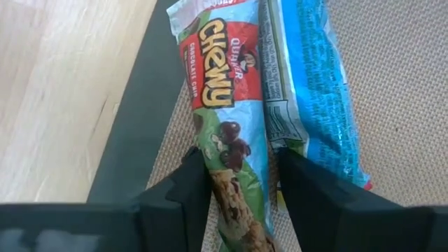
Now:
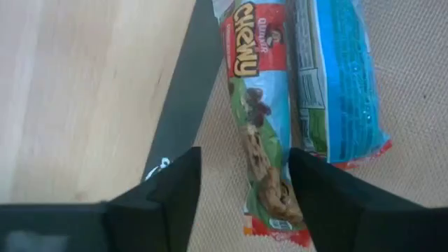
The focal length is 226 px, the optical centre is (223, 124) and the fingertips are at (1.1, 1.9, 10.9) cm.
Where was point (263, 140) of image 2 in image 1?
[243, 188]
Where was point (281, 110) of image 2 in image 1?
[259, 149]
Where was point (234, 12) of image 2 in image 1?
[200, 29]
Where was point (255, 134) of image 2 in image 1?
[232, 181]
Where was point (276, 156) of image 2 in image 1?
[258, 207]
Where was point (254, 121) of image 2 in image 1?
[230, 164]
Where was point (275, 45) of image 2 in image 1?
[250, 71]
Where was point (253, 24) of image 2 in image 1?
[225, 45]
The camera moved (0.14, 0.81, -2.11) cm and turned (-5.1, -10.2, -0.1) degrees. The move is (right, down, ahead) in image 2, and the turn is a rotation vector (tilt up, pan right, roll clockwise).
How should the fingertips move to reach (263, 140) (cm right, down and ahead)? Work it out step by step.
Same point in image 1: (243, 188)
Lens distortion: small
With the camera's turn undone = (243, 188) rotated by (5.1, 10.2, 0.1) degrees = (284, 168)
Disparity in y = 168 - 140 = 28 px
Pixels from centre = 168 - 124 = 44 px
Depth = (focal length · move down - pixels from centre · move ahead) / disparity = (226 · 0.81 - 44 · (-2.11)) / 28 = (183.06 - (-92.84)) / 28 = 275.9 / 28 = 9.9 cm
Right of the camera = (x - centre x) · depth / focal length = (263 - 223) · 9.9 / 226 = 1.8 cm
Down from the camera = (y - centre y) · depth / focal length = (140 - 124) · 9.9 / 226 = 0.7 cm
From the fingertips = (right, down, depth) - fingertips = (1.8, 0.7, 9.9) - (1.1, 1.9, 10.9) = (0.7, -1.2, -1.0) cm
If I closed now, would that point be between the fingertips? maybe
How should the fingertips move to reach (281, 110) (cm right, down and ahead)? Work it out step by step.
Same point in image 1: (259, 149)
Lens distortion: small
With the camera's turn undone = (259, 149) rotated by (5.1, 10.2, 0.1) degrees = (302, 130)
Disparity in x = 302 - 281 = 21 px
Pixels from centre = 302 - 223 = 79 px
Depth = (focal length · move right - pixels from centre · move ahead) / disparity = (226 · 0.14 - 79 · (-2.11)) / 21 = (31.64 - (-166.69)) / 21 = 198.33 / 21 = 9.4 cm
Right of the camera = (x - centre x) · depth / focal length = (281 - 223) · 9.4 / 226 = 2.4 cm
Down from the camera = (y - centre y) · depth / focal length = (110 - 124) · 9.4 / 226 = -0.6 cm
From the fingertips = (right, down, depth) - fingertips = (2.4, -0.6, 9.4) - (1.1, 1.9, 10.9) = (1.3, -2.5, -1.5) cm
If I closed now, would that point be between the fingertips? no
